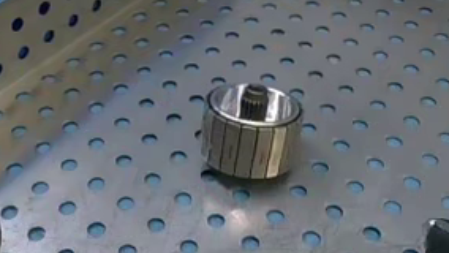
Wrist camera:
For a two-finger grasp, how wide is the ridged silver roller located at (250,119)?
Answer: 3.5 cm
